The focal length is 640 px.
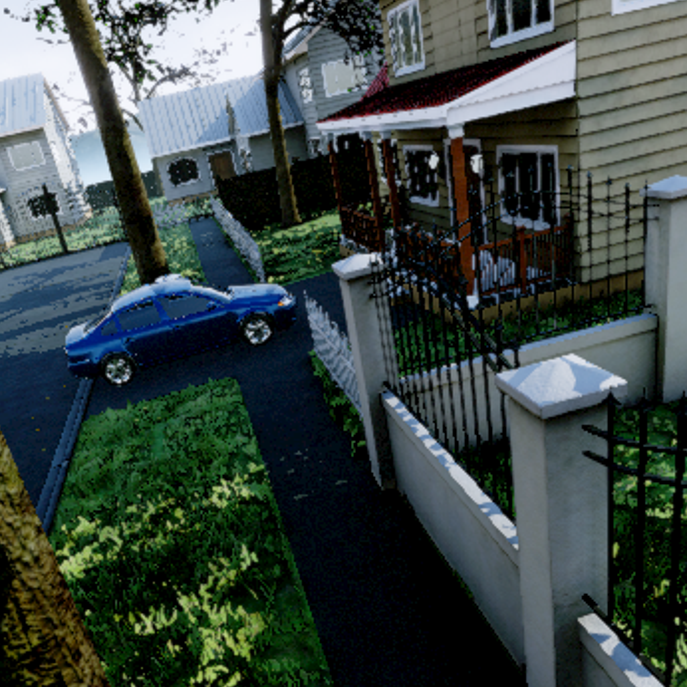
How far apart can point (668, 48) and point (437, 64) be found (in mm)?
5089

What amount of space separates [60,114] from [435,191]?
130ft

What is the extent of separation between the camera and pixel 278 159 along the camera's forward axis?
2371 cm

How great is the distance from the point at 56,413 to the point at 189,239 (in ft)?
57.3

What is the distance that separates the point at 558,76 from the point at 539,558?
326 inches

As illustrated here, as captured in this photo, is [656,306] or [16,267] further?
[16,267]

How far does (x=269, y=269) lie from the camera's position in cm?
1828

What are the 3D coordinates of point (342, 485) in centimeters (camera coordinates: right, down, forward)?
(-5, 164, 710)

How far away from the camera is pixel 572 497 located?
3.24 meters

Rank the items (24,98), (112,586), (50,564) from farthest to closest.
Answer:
(24,98), (112,586), (50,564)

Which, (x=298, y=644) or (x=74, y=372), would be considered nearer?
(x=298, y=644)

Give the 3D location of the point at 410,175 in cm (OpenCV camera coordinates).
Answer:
(159, -424, 1728)

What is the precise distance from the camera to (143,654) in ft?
16.8

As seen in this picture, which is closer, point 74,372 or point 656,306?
point 656,306

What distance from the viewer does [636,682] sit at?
3.03 metres

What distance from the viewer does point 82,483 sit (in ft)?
26.8

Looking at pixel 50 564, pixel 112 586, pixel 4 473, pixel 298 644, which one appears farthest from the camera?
pixel 112 586

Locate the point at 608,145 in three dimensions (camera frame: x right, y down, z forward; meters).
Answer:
(3.87, -2.87, 10.36)

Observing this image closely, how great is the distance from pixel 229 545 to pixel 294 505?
908 mm

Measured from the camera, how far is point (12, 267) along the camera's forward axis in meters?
30.8

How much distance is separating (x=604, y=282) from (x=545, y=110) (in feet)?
9.54

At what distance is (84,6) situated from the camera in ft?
52.4

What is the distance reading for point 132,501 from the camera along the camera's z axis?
7.39 m
